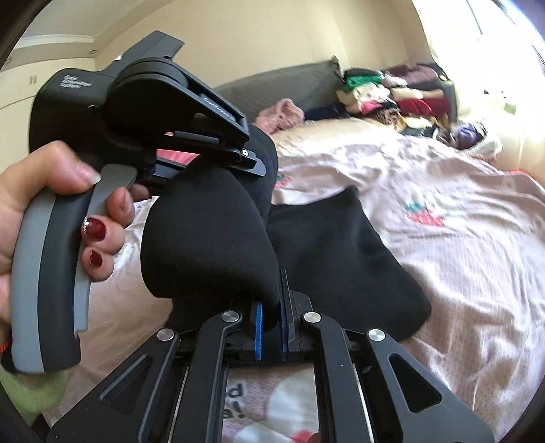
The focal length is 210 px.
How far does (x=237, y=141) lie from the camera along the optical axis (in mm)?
133

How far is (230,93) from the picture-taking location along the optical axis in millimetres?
1769

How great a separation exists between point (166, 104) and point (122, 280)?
1.056 feet

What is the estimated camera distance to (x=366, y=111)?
1.29 metres

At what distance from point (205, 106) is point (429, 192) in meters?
0.33

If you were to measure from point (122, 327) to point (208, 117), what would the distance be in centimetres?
25.7

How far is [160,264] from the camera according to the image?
0.275ft

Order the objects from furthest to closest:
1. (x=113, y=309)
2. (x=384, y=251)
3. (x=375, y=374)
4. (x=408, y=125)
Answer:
(x=408, y=125) → (x=113, y=309) → (x=384, y=251) → (x=375, y=374)

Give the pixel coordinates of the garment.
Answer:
(211, 239)

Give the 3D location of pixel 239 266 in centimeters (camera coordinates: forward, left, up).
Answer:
(8.8, 1.4, -1.8)

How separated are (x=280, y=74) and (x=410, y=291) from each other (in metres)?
2.15

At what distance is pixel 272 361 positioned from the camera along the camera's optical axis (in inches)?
4.88

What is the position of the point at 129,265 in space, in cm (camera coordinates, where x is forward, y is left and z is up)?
(31.2, 25.6, -7.6)

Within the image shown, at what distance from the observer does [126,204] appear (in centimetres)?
8.0

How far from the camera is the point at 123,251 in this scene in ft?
1.18

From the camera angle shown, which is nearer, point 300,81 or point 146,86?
point 146,86

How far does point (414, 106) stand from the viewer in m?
1.11

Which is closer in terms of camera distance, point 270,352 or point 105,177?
point 105,177
